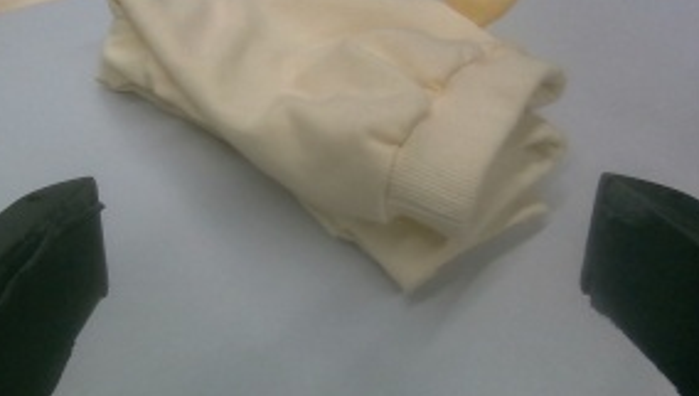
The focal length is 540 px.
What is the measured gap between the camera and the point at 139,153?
236 mm

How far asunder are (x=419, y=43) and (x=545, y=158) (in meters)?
0.07

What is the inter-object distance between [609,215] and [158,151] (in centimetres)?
19.8

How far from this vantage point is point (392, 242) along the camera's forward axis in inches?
7.83

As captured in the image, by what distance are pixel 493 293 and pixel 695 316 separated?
13.2 cm

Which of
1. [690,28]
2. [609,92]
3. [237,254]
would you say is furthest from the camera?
[690,28]

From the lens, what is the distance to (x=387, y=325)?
0.637ft

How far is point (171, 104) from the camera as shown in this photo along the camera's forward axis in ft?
0.80

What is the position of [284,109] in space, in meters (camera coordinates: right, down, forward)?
(-0.024, -0.032, 0.192)

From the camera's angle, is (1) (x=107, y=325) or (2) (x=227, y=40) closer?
(1) (x=107, y=325)

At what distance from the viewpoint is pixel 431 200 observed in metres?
0.17

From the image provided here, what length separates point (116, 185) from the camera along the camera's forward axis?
22.2cm

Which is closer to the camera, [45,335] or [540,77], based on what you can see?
[45,335]

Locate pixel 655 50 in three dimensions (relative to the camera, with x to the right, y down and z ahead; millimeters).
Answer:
(184, -90, 339)

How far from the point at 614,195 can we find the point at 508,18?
0.29m

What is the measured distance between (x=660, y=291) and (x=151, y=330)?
0.505ft

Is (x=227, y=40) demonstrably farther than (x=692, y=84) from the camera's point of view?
No

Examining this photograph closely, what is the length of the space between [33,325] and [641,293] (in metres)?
0.09

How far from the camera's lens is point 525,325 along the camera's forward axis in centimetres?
20.2

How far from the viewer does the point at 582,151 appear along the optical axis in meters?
0.27

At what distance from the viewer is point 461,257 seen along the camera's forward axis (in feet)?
0.72

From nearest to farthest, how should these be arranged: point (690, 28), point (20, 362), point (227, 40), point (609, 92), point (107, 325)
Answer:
point (20, 362), point (107, 325), point (227, 40), point (609, 92), point (690, 28)

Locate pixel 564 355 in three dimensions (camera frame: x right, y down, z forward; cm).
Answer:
(7.3, 5.4, 19.6)
